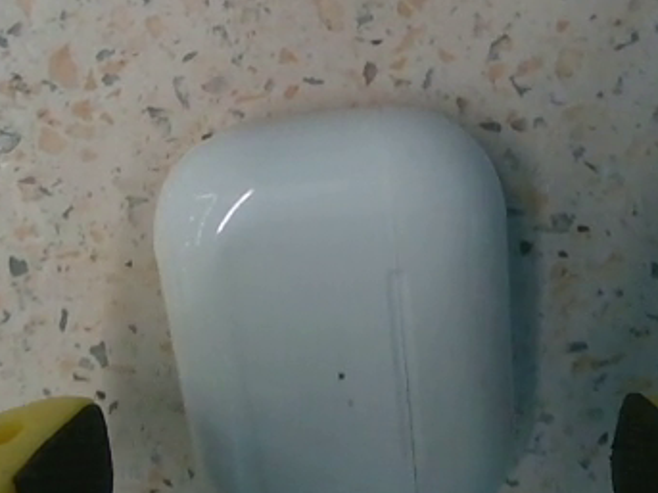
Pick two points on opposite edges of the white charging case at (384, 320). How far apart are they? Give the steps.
Real size ≈ 4.3 cm
Edges: (171, 331), (508, 315)
Size in the image = √((508 - 171)² + (331 - 315)²) = 337 px
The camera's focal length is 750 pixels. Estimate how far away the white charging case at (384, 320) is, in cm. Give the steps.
Distance from the camera = focal length × real size / size in the image = 750 × 4.3 / 337 = 9.6 cm
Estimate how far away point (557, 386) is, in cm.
11.7
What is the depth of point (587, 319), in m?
0.114
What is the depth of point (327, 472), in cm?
9.6
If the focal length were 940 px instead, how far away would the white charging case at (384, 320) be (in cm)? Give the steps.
Distance from the camera = focal length × real size / size in the image = 940 × 4.3 / 337 = 12.0 cm
